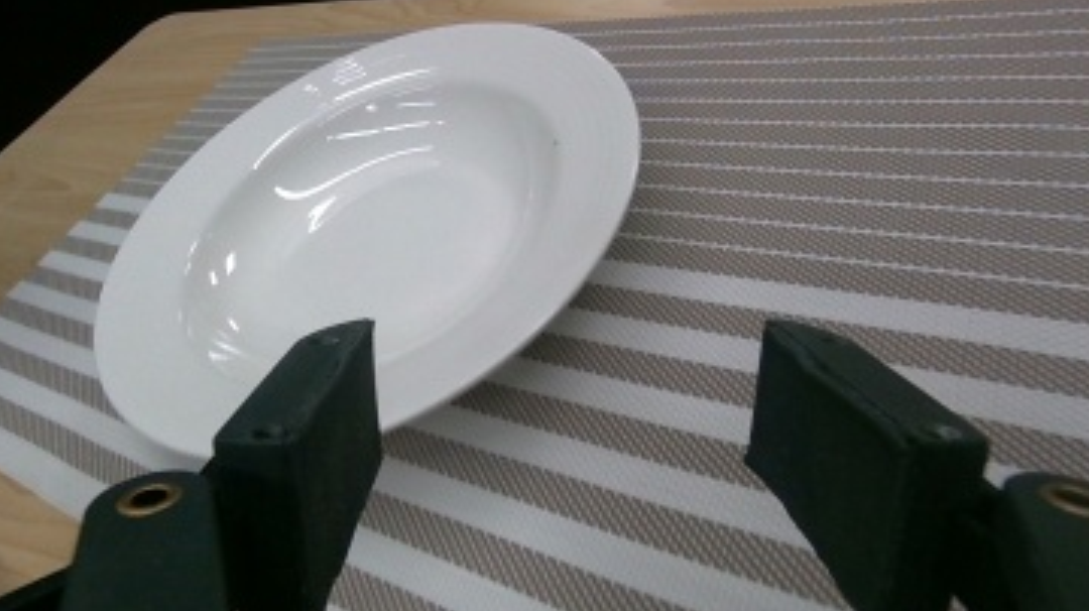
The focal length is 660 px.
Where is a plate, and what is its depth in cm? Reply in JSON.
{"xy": [403, 198], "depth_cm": 28.0}
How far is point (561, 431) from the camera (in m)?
0.199
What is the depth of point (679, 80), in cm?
28.2
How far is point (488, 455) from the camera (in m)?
0.202
